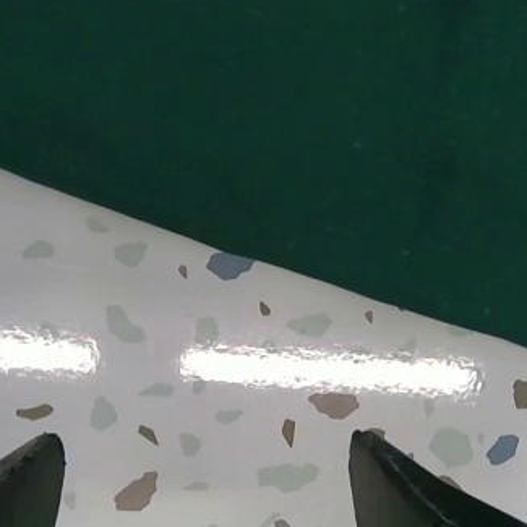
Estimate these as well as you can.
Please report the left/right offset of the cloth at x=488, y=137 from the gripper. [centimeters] 9.9 centimeters right, roughly.
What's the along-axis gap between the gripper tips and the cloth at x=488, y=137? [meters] About 0.125 meters, forward only.
